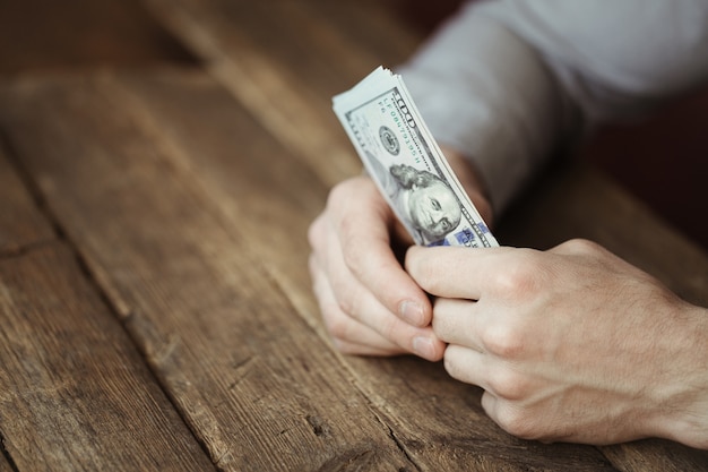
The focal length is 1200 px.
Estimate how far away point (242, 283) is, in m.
0.672
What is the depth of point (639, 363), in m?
0.540
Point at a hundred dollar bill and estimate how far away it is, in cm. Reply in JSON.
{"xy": [409, 162], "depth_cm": 58.3}
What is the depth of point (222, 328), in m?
0.634
